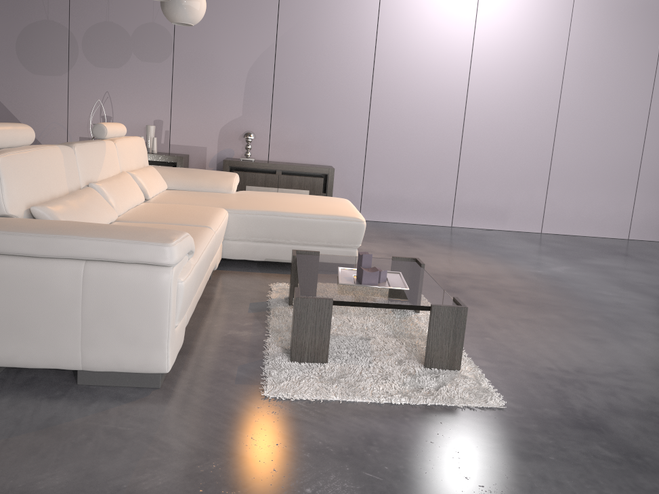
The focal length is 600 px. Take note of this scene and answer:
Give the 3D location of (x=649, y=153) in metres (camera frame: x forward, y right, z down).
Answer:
(6.43, 3.45, -1.01)

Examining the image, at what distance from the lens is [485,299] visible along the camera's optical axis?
366 cm

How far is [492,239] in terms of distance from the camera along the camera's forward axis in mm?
5876

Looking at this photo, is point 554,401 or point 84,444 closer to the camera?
point 84,444

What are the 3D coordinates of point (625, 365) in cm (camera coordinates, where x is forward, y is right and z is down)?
(274, 134, 54)

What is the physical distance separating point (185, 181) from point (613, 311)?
2.98m

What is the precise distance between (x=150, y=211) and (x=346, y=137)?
125 inches

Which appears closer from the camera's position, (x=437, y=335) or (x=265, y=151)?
(x=437, y=335)

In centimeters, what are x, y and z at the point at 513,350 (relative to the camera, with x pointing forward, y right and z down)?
(282, 86, 48)

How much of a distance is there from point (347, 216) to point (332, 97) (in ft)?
8.41

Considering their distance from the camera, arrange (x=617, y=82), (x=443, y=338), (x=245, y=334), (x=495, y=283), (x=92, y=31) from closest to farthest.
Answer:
(x=443, y=338), (x=245, y=334), (x=495, y=283), (x=92, y=31), (x=617, y=82)

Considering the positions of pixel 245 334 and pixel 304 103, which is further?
pixel 304 103

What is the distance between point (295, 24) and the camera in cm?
588

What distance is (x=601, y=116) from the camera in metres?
6.31

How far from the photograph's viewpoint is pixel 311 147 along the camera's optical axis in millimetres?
6141

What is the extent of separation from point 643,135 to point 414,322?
472 cm

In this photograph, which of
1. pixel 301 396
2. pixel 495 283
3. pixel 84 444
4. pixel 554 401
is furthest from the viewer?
pixel 495 283

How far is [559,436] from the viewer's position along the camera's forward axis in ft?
6.66

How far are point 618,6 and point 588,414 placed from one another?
5352 millimetres

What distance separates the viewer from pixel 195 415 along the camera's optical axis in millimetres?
1961

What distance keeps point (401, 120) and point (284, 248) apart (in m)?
2.82

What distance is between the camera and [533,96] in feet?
20.4

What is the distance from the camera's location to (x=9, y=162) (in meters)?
2.23
